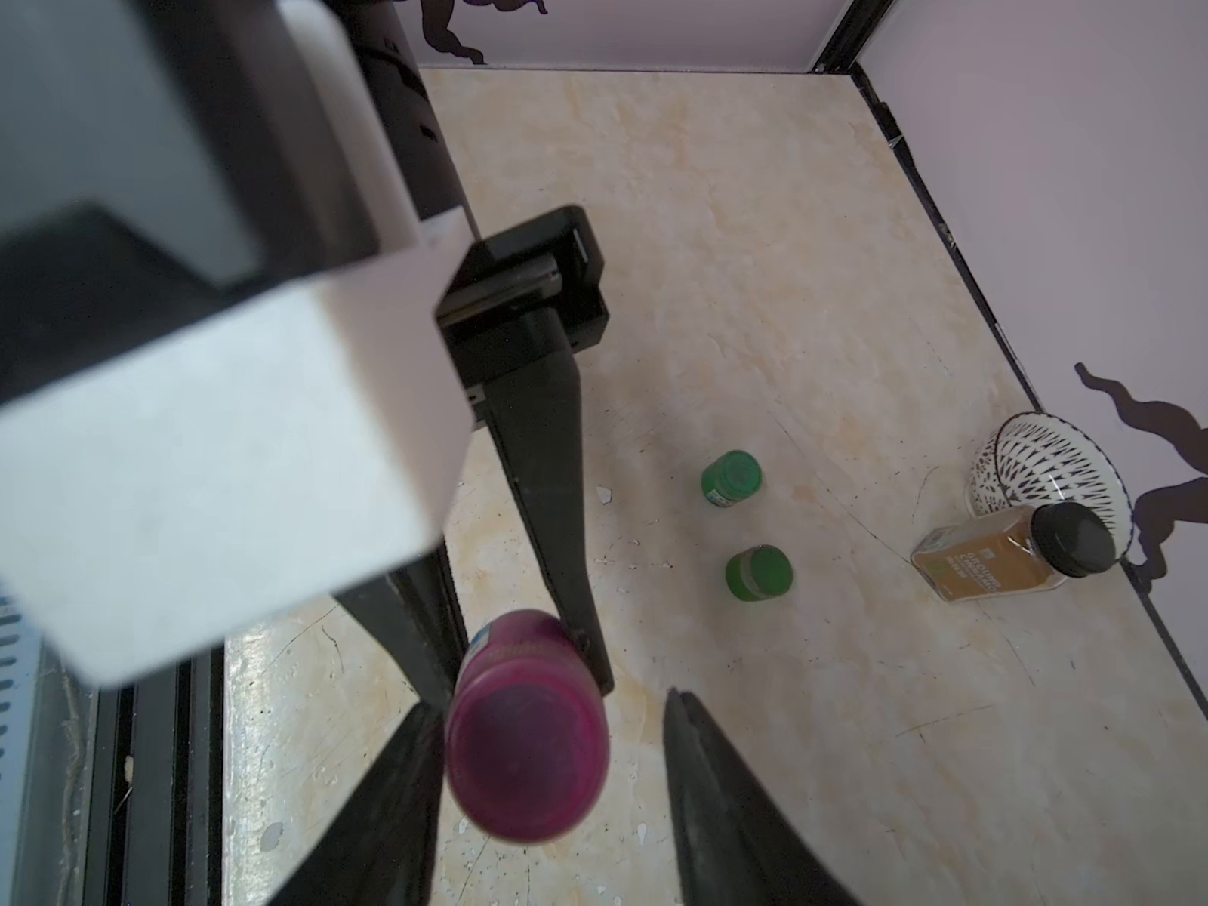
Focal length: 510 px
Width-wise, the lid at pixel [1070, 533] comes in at 0.044 meters.
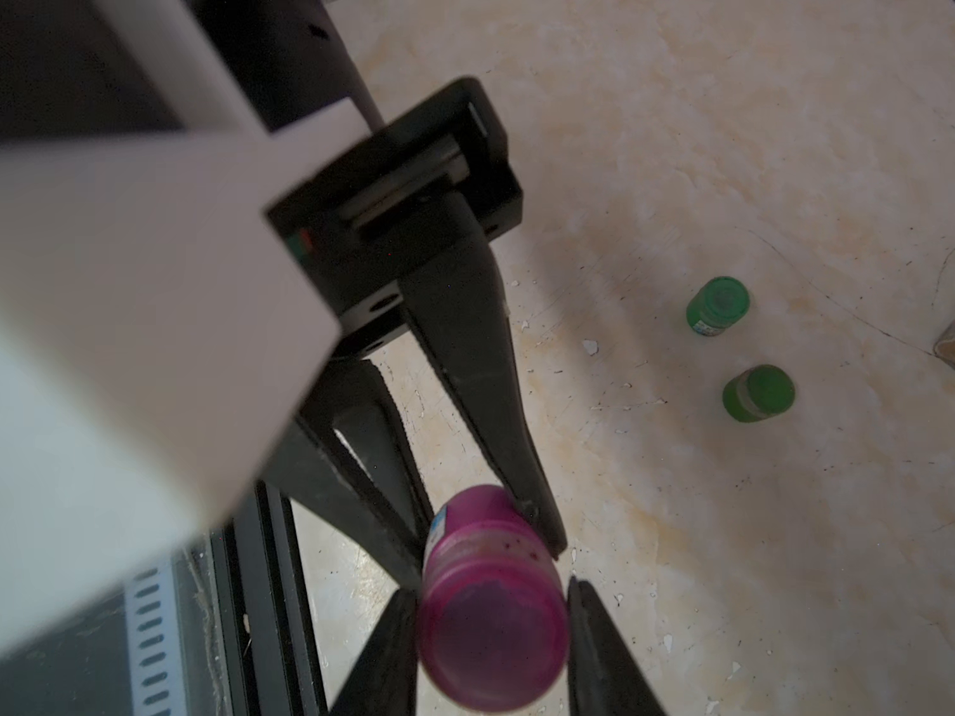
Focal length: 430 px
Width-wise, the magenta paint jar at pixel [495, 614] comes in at 0.029 meters.
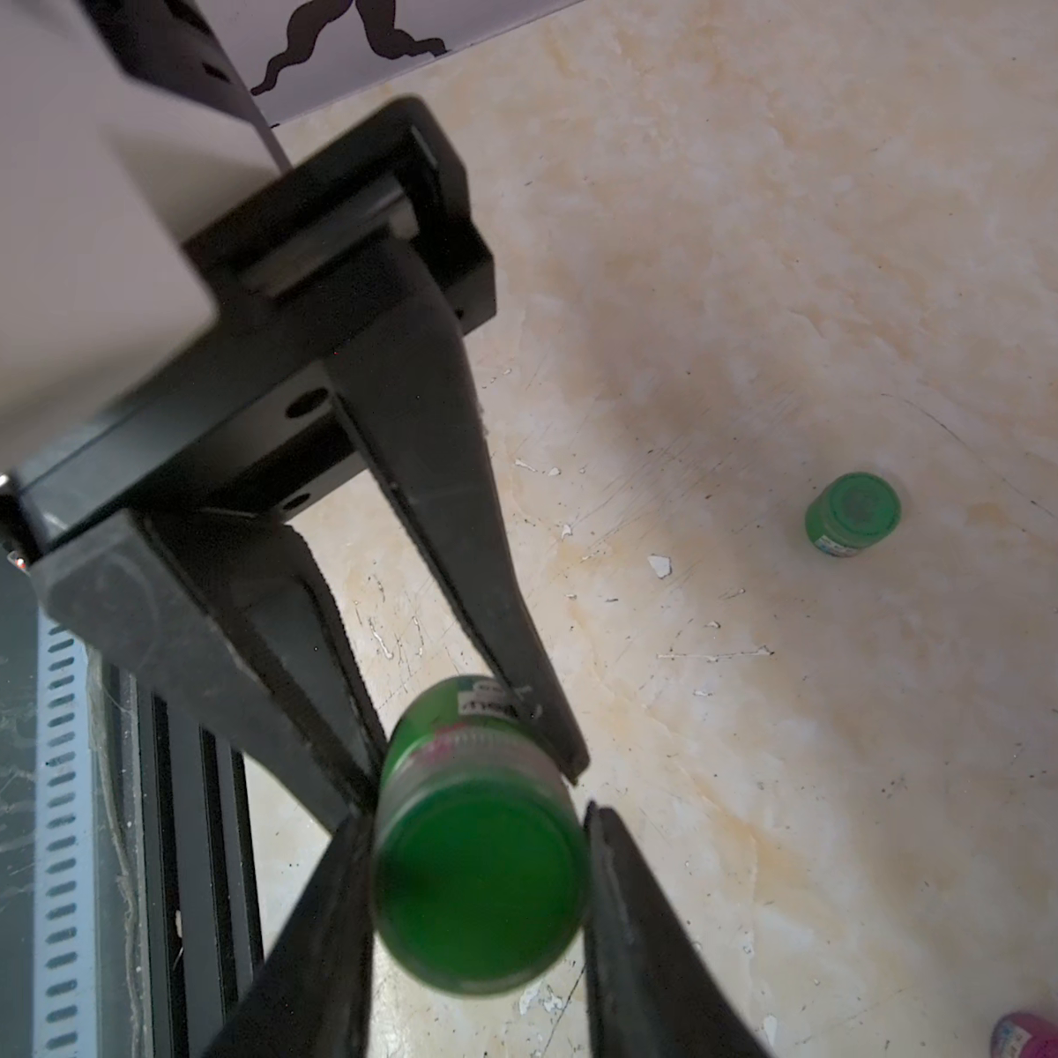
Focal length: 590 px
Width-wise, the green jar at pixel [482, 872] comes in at 0.030 meters.
